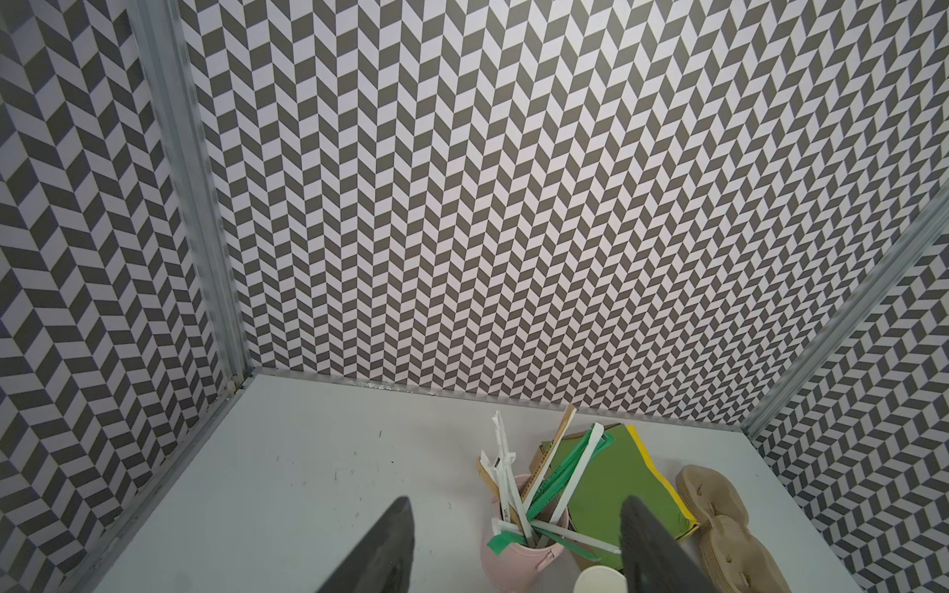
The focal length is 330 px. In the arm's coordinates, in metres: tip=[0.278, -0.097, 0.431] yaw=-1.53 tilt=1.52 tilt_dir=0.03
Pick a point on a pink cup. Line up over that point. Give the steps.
Pink cup: pixel (512, 571)
Where the gripper would land: below the image
Offset right in the image ≈ 0.107 m
Offset up in the image ≈ 0.154 m
Image right, in the arm's axes = (cos(yaw), sin(yaw)) = (cos(-1.53), sin(-1.53)) = (0.041, -0.999)
Image up, in the arm's axes = (-sin(yaw), cos(yaw)) = (0.999, 0.041)
Move = offset right · image right + offset up · image up = 0.107 · (0.041, -0.999) + 0.154 · (0.999, 0.041) = (0.158, -0.101) m
New position = tip + move = (0.278, -0.097) + (0.158, -0.101) = (0.436, -0.198) m
Length of the move = √(0.158² + (-0.101)²) = 0.188 m
Already lined up (within 0.02 m)? 0.188 ≥ 0.02, so no
